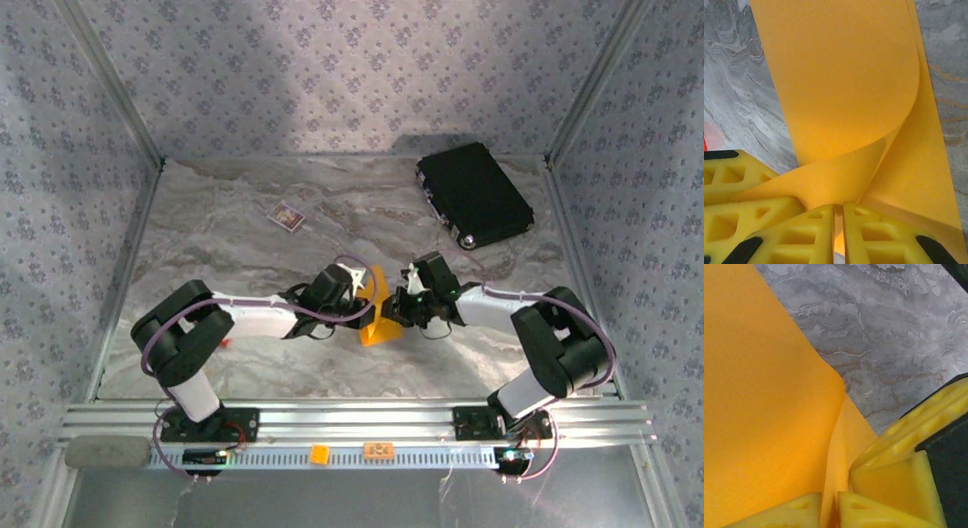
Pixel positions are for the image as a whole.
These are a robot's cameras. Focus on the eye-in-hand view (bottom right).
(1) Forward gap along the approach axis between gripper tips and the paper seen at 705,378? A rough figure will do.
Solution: approx. 0.03 metres
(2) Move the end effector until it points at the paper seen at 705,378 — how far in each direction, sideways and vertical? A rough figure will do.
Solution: 0.05 metres to the left; 0.04 metres up
